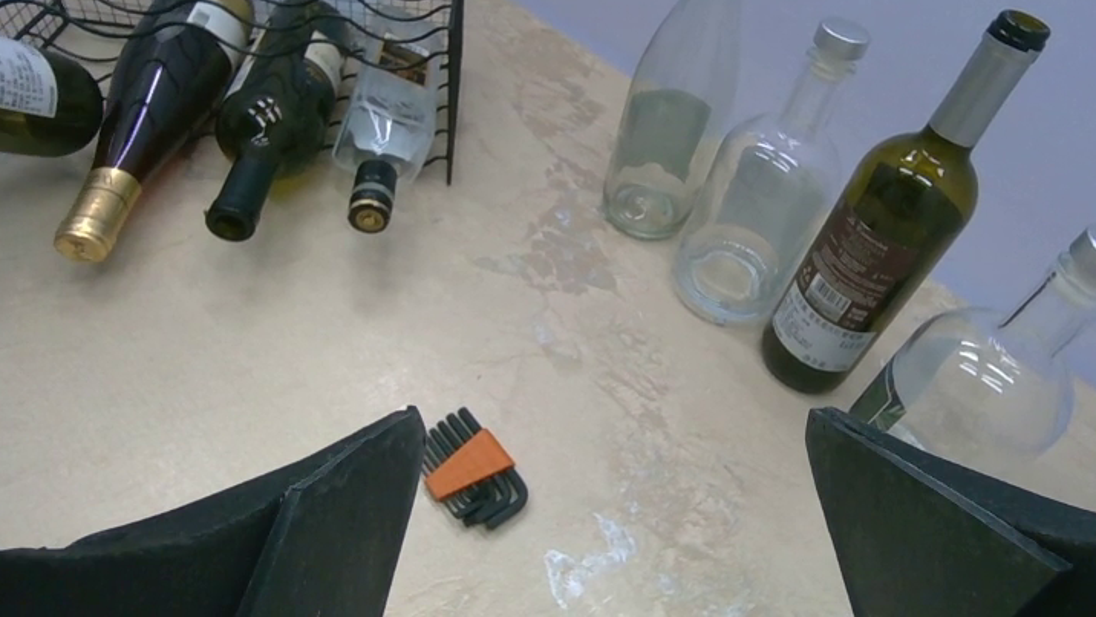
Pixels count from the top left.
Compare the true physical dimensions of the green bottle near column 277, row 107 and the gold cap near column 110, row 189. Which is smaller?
the gold cap
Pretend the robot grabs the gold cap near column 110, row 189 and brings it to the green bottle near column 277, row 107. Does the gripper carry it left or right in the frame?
right
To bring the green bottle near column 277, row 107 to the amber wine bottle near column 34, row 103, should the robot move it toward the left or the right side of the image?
left
